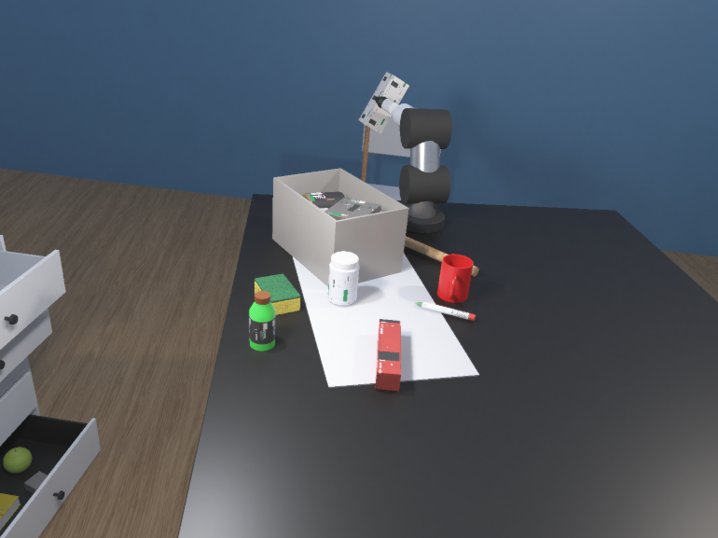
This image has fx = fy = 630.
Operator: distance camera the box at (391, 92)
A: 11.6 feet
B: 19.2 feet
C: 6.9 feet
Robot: C
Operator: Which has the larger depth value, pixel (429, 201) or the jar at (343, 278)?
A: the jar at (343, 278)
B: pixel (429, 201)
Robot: B
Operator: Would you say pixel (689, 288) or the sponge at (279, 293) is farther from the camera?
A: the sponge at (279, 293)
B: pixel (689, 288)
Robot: B
